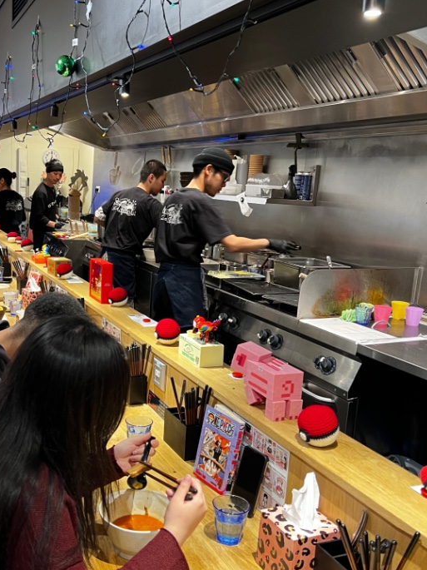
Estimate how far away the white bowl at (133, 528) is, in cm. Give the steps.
Edges: (127, 488), (127, 560)
Real span parallel to the image plane ≈ 19.3 cm
Apparent span = 560 − 488 = 72 px
Focal length ≈ 550 px
Distance = focal length × real span ÷ apparent span = 550 × 19.3 ÷ 72 = 147.4 cm
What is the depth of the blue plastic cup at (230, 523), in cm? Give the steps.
Edges: (230, 494), (230, 546)
Real span parallel to the image plane ≈ 13.7 cm
Apparent span = 546 − 494 = 52 px
Distance = focal length × real span ÷ apparent span = 550 × 13.7 ÷ 52 = 144.9 cm
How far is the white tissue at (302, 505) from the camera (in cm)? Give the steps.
Edges: (310, 472), (309, 532)
Real span parallel to the image plane ≈ 14.4 cm
Apparent span = √((310 − 309)² + (532 − 472)²) = 60 px
Distance = focal length × real span ÷ apparent span = 550 × 14.4 ÷ 60 = 132.0 cm
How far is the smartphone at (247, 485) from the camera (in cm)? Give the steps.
Edges: (264, 455), (248, 516)
Real span parallel to the image plane ≈ 19.1 cm
Apparent span = √((264 − 248)² + (516 − 455)²) = 63 px
Distance = focal length × real span ÷ apparent span = 550 × 19.1 ÷ 63 = 166.7 cm
